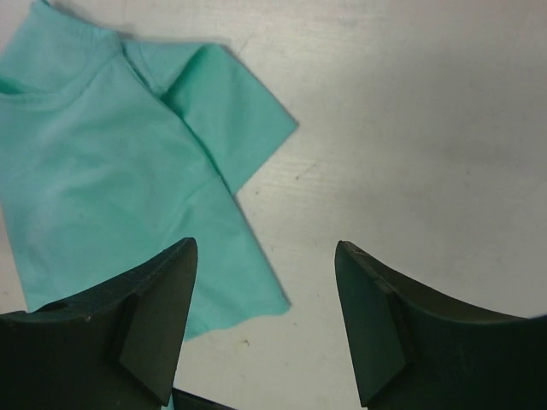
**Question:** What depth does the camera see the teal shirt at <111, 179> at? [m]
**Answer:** The depth is 0.308 m.

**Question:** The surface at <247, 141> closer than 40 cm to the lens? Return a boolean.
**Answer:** true

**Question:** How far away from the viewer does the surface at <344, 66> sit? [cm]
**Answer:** About 22.3 cm from the camera.

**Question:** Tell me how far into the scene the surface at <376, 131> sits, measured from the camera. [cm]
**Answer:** Estimated at 23.2 cm.

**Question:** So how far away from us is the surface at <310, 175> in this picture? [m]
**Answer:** Approximately 0.256 m.

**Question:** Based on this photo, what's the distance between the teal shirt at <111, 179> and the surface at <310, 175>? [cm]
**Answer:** 18.4 cm or so.

